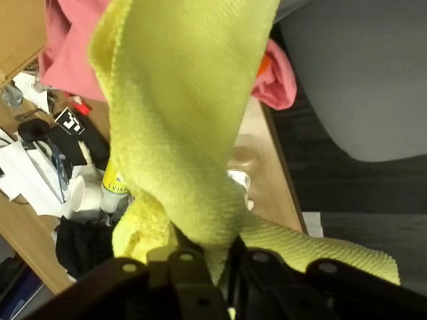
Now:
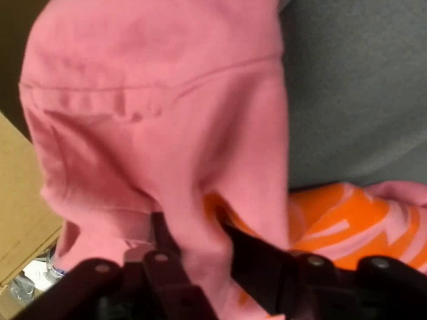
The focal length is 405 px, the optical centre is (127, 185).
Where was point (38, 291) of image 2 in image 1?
[26, 100]
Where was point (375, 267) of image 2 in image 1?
on the gripper
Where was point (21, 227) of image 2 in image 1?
[24, 36]
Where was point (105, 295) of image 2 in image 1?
on the gripper
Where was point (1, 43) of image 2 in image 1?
out of view
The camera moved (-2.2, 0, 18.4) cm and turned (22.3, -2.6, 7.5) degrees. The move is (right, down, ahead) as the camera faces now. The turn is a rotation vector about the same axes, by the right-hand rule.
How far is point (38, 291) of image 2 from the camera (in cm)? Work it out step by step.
Same point in image 1: (26, 100)
Lens distortion: small
Without the rotation = (26, 100) rotated by (-22.3, 2.6, -7.5) degrees = (46, 272)
Parallax in y = 272 - 291 = -19 px
Pixels from centre = 272 - 185 = 87 px
Depth = (focal length × move down - pixels from centre × move ahead) / parallax = (405 × 0 - 87 × 18.4) / (-19) = (0 - 1600.8) / (-19) = -1600.8 / (-19) = 84.3 cm
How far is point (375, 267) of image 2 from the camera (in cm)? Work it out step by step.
Same point in image 1: it moves with the camera, so can't triangulate
Estimated depth ≈ 11.7 cm
